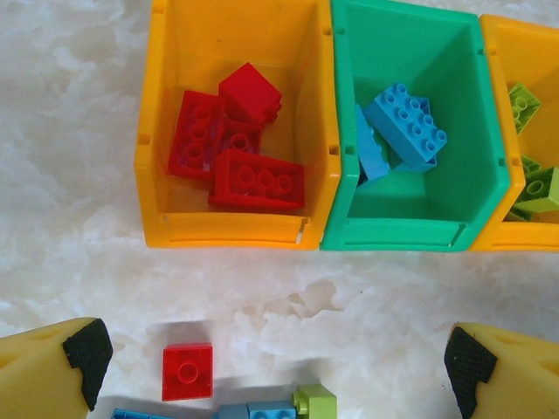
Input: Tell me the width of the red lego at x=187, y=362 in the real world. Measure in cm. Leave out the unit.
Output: 3.1
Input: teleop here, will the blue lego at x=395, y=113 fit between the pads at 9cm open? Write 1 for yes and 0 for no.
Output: 1
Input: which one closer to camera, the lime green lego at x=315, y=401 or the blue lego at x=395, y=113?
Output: lime green lego
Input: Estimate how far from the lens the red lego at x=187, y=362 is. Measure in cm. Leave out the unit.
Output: 22.2
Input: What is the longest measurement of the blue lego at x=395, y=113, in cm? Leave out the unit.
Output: 6.3
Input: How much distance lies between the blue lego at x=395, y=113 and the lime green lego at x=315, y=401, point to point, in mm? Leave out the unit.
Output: 215
